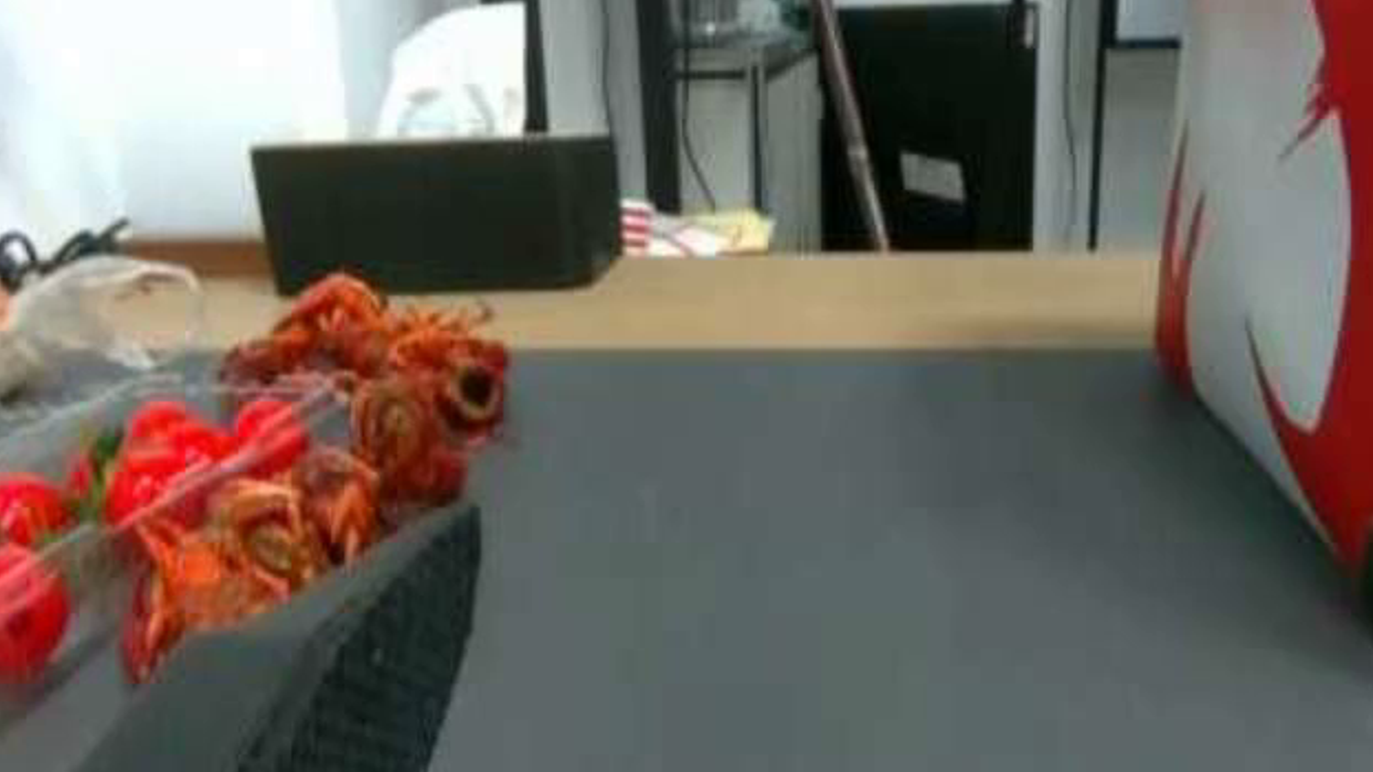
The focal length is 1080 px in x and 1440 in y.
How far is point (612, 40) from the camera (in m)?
1.31
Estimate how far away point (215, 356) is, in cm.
63.7
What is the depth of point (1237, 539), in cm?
38.6
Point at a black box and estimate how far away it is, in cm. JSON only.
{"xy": [458, 210], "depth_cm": 73.5}
